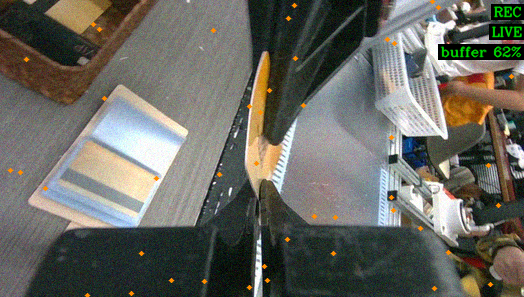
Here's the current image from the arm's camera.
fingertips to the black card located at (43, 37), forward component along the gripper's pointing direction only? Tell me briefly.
18.6 centimeters ahead.
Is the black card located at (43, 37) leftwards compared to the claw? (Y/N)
Y.
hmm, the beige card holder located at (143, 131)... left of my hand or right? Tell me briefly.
My answer: left.
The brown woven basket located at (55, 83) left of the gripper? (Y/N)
Y.
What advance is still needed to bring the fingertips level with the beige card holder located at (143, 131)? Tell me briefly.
About 14.5 centimeters.
